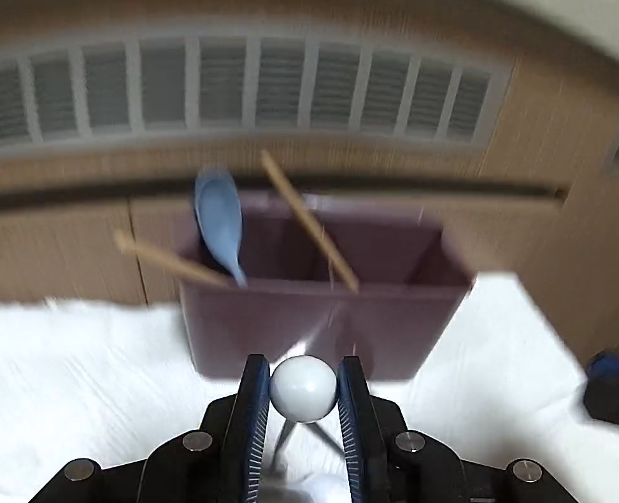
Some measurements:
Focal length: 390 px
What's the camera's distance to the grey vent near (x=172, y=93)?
22.3 cm
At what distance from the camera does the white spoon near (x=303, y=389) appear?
11.9 cm
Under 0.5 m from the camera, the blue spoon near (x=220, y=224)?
Yep
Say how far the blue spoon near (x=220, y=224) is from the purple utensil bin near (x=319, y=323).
9.3 cm
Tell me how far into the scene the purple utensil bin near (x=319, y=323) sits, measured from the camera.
24.0 cm
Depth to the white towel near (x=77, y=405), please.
22.9 cm
